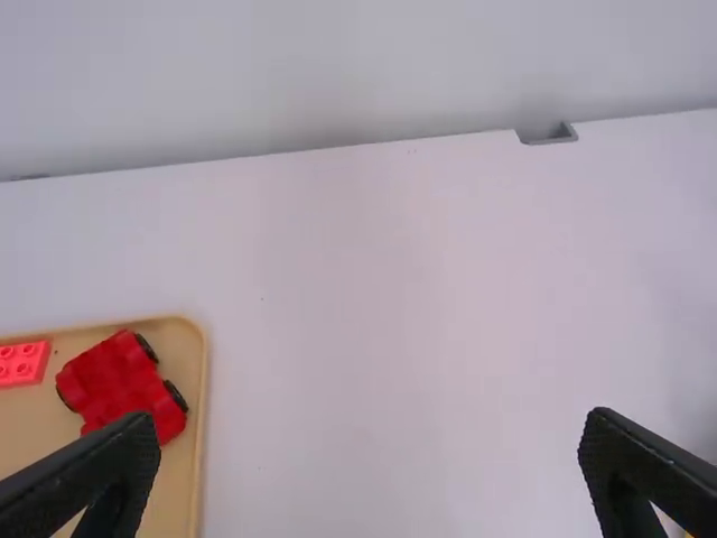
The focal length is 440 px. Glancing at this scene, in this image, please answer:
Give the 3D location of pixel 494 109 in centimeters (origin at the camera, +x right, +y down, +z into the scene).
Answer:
(14.5, -18.8, 49.9)

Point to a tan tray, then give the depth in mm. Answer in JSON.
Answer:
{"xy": [24, 419], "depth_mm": 309}

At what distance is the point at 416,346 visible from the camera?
342mm

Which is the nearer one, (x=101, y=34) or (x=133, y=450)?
(x=133, y=450)

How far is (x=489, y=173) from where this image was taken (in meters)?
0.456

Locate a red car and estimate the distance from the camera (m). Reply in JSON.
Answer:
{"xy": [117, 381], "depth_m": 0.297}

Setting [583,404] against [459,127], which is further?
[459,127]

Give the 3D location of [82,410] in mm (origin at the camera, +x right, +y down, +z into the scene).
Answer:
(-192, 92, 291)

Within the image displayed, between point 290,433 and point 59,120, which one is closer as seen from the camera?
point 290,433

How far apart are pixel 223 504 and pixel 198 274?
192mm

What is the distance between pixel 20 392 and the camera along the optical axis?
321mm

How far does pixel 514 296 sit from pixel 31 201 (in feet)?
1.583

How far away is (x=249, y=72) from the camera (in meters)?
0.427

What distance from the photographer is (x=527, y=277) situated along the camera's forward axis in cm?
37.8

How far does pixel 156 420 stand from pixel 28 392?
118 mm

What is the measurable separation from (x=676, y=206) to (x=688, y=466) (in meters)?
0.445

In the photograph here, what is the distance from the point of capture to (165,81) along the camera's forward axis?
0.421 meters

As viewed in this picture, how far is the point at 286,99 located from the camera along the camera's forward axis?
0.455 m

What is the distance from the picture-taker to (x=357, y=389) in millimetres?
322
